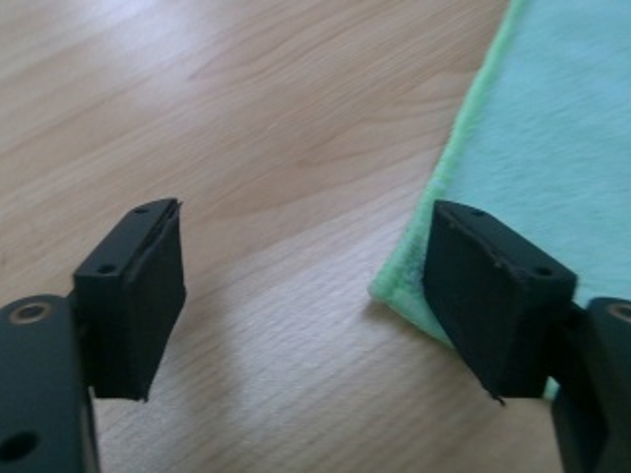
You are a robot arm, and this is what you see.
Input: The spot at pixel (399, 288) closer than 5.2 inches to the lens?
Output: Yes.
Input: Say whether the spot at pixel (206, 115) is located less than 10 inches from the camera that shot this.
Output: Yes.
Input: Tell which is farther away: the spot at pixel (298, 146) or the spot at pixel (166, 241).
Output: The spot at pixel (298, 146).
Input: Is the spot at pixel (401, 200) nearer to the camera than the spot at pixel (140, 381), or the other way round?
Output: The spot at pixel (140, 381).
